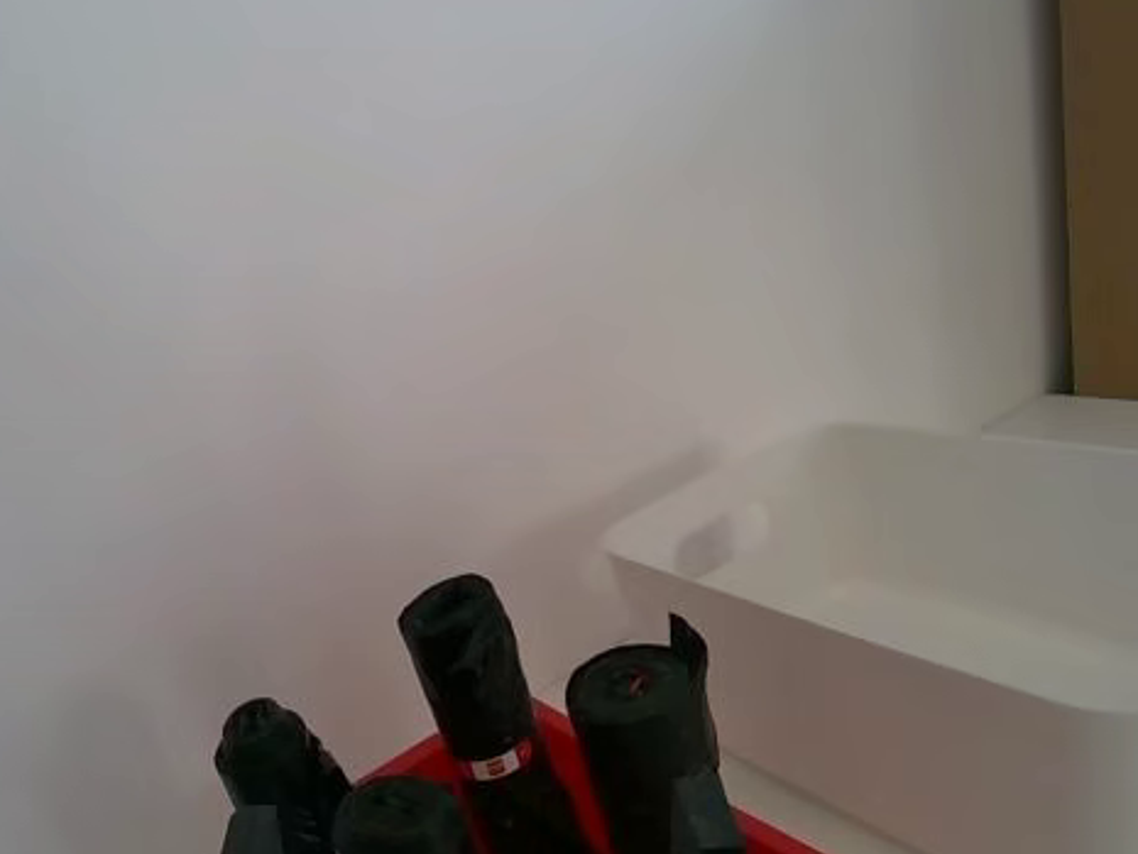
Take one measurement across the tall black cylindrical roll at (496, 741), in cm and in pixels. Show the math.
Physical size ≈ 3.6 cm
Edge pixels: (457, 756), (535, 727)
Apparent size = √((535 − 457)² + (756 − 727)²) = 83 px
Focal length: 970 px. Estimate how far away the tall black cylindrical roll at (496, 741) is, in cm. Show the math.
Distance from the camera = focal length × physical size ÷ apparent size = 970 × 3.6 ÷ 83 = 42.1 cm
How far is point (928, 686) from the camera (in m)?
0.36
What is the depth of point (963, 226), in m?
0.75
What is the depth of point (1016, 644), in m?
0.52
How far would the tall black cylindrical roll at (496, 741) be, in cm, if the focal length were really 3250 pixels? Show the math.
Distance from the camera = focal length × physical size ÷ apparent size = 3250 × 3.6 ÷ 83 = 141.0 cm
